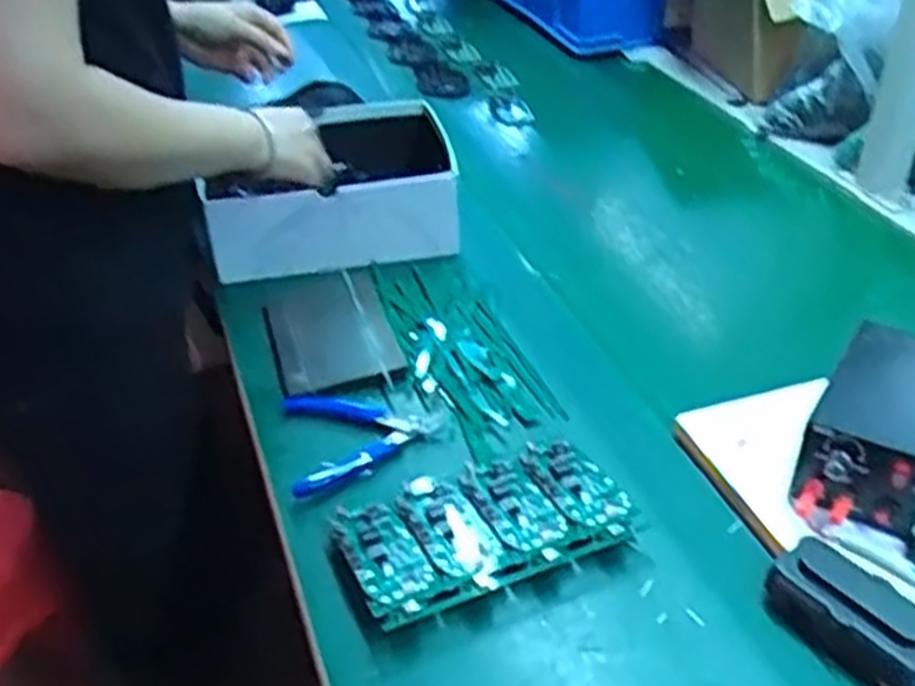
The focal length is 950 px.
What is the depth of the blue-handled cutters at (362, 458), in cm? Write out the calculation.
Opposite edges: (292, 492), (440, 421)
True size ≈ 12.7 cm
Size in the image = sqrt((440 - 292)^2 + (492 - 421)^2) = 164 px
Depth = focal length * true size / size in the image = 950 * 12.7 / 164 = 73.6 cm
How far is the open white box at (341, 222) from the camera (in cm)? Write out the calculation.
Opposite edges: (202, 207), (457, 172)
True size ≈ 27.0 cm
Size in the image = sqrt((457 - 202)^2 + (207 - 172)^2) = 257 px
Depth = focal length * true size / size in the image = 950 * 27.0 / 257 = 99.8 cm
